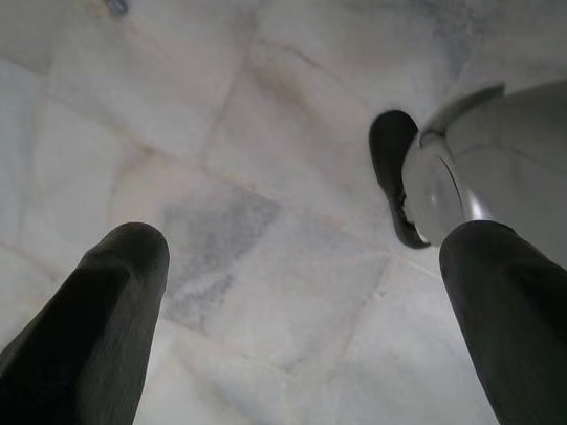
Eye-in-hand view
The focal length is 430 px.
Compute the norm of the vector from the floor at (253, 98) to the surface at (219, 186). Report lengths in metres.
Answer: 0.130 m
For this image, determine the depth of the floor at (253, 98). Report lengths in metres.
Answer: 0.576 m
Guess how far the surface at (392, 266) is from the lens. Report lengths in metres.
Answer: 0.591 m
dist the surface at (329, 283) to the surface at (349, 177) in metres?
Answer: 0.153 m
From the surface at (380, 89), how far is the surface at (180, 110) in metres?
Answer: 0.273 m
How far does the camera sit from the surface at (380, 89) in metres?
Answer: 0.555 m
